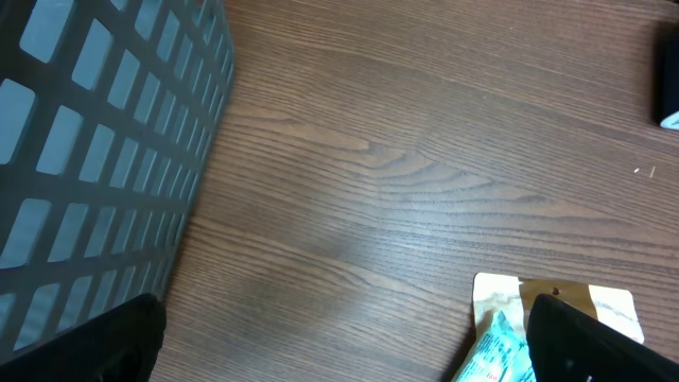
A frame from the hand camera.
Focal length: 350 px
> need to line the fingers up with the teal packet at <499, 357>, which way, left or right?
right
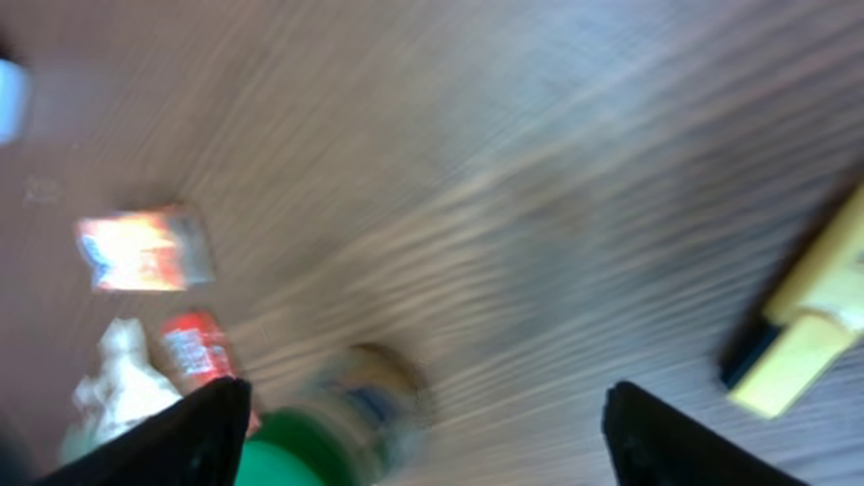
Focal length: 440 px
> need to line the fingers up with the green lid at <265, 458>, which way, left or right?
left
